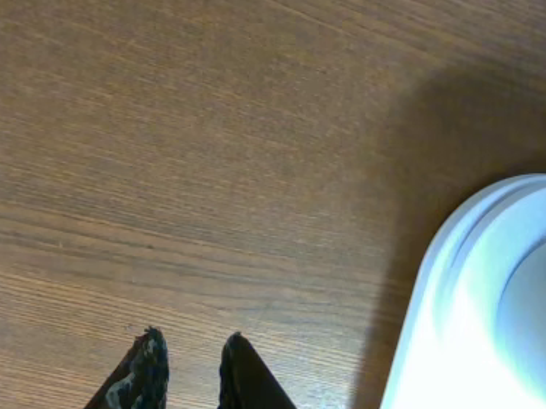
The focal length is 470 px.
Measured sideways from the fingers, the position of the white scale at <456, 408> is 0.148 metres right.
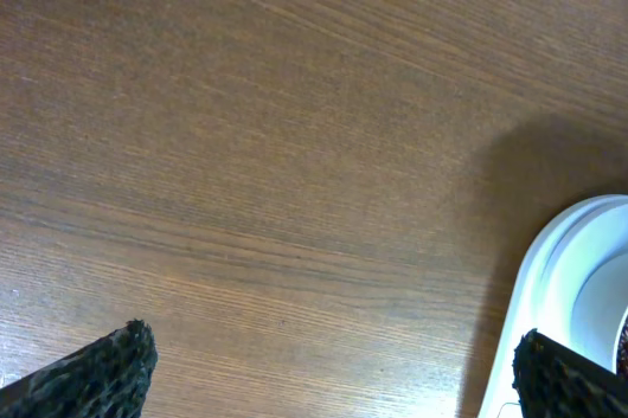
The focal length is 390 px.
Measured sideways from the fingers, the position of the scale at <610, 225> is 0.179 metres right.
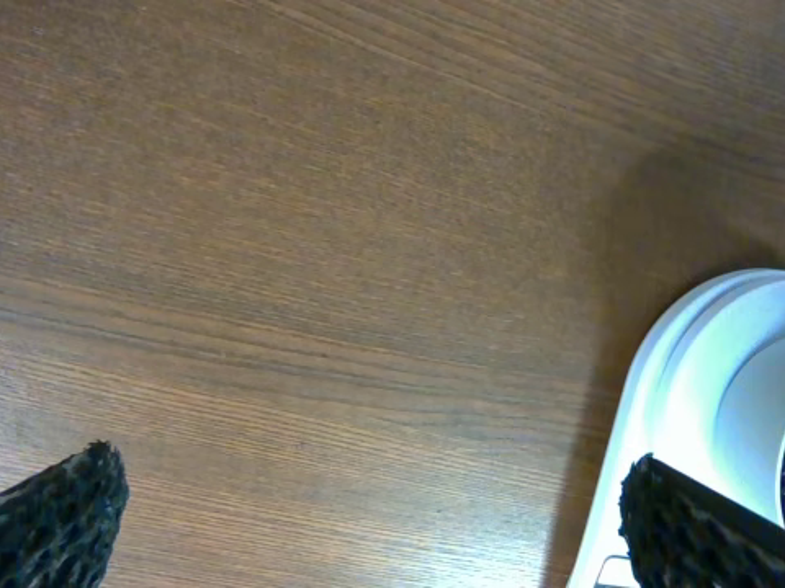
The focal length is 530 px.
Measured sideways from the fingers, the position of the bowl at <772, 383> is 0.170 metres right.
